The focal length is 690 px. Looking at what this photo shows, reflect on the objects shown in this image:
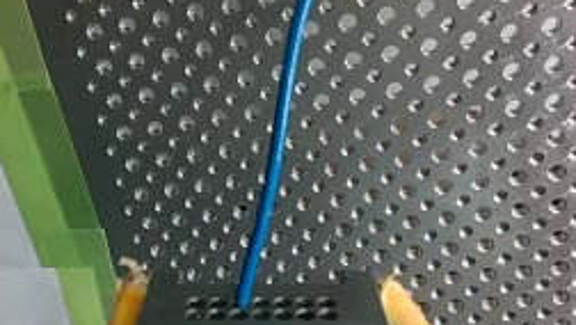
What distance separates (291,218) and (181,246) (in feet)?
0.240

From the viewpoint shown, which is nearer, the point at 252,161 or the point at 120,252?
the point at 252,161

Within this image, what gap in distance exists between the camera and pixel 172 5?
379mm

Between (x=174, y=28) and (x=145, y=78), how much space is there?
0.113ft

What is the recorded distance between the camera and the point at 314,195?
41.0cm

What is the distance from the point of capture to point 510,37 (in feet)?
1.212

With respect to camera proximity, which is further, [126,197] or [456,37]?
[126,197]

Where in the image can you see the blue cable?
(277,133)

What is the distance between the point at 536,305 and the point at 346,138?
0.155m

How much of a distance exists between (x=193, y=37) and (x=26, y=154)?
13.2 centimetres

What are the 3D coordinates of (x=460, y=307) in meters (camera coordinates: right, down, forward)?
(0.107, 0.090, 0.429)

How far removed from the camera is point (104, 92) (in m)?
0.400

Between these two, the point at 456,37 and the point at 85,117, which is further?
the point at 85,117

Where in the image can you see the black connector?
(261, 323)

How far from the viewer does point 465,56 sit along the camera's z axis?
373mm

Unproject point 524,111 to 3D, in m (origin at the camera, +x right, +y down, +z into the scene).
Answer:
(0.126, -0.027, 0.380)

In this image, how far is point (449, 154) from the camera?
1.290ft

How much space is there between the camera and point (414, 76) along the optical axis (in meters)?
0.379

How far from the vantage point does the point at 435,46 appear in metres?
0.375
